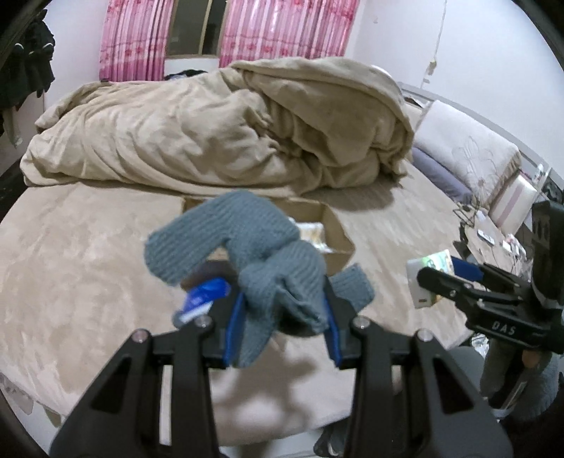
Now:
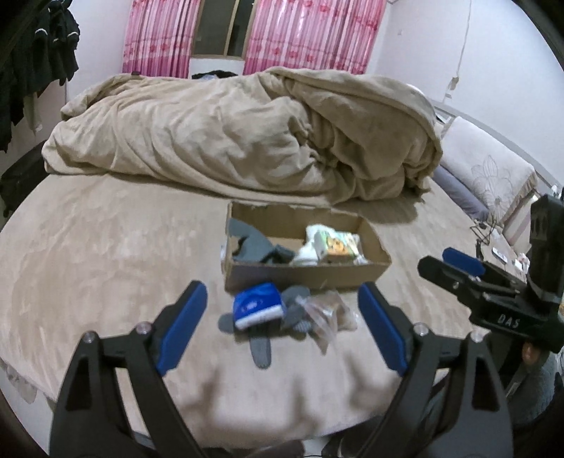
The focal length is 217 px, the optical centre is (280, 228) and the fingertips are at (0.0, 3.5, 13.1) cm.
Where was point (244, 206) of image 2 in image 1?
[196, 202]
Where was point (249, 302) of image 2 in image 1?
[195, 298]
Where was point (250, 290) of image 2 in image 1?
[201, 286]
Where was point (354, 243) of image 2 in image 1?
[315, 232]
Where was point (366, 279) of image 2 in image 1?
[329, 269]
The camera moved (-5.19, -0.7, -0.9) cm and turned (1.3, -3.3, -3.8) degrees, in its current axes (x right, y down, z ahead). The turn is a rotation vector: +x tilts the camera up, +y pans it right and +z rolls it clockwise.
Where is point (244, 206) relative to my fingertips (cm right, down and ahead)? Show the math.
Match in image 1: (196, 202)
Lens distortion: too large to triangulate
Depth by eye ≈ 34.0 cm
Right of the camera ≈ -5.8 cm
Down from the camera ≈ -3.4 cm
From the fingertips = (right, down, depth) - fingertips = (-5.8, -3.4, 34.0) - (0.0, 3.5, 13.1) = (-5.8, -6.9, 20.9) cm
If I closed now, would that point be between the fingertips? no
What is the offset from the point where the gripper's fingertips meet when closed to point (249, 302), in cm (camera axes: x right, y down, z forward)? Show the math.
Match in image 1: (195, 298)
Lens distortion: too large to triangulate
Depth by eye ≈ 23.3 cm
Right of the camera ≈ -3.5 cm
Down from the camera ≈ 8.4 cm
From the fingertips = (right, down, depth) - fingertips = (-3.5, 8.4, 23.3) - (0.0, 3.5, 13.1) = (-3.5, 4.9, 10.2) cm
If I closed now, would that point be between the fingertips? no
